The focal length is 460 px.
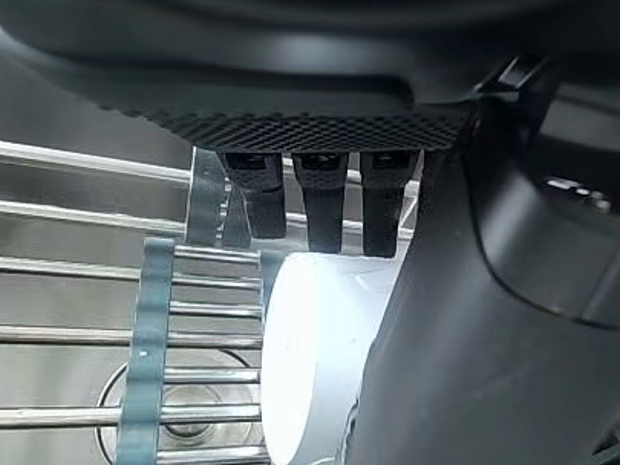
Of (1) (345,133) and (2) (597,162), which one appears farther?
(1) (345,133)

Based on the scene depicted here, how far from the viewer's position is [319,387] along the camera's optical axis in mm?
135

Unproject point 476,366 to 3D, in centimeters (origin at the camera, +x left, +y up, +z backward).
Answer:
(-2.2, -1.8, -6.0)

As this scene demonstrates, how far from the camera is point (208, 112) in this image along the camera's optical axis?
70 mm

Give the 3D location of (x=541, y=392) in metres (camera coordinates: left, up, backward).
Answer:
(-0.031, -0.021, -0.059)

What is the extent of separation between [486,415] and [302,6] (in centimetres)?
5.8

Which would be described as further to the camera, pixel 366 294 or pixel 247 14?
pixel 366 294

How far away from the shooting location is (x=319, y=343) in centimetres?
13.7

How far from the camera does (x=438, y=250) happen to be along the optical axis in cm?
6.2

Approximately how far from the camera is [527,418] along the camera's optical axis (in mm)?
61

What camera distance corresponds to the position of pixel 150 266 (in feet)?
0.74

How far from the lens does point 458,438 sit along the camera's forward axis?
0.220 ft

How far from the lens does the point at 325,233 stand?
159 millimetres

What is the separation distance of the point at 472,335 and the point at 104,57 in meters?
0.06

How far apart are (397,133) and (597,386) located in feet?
0.15

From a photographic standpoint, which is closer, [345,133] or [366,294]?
[345,133]
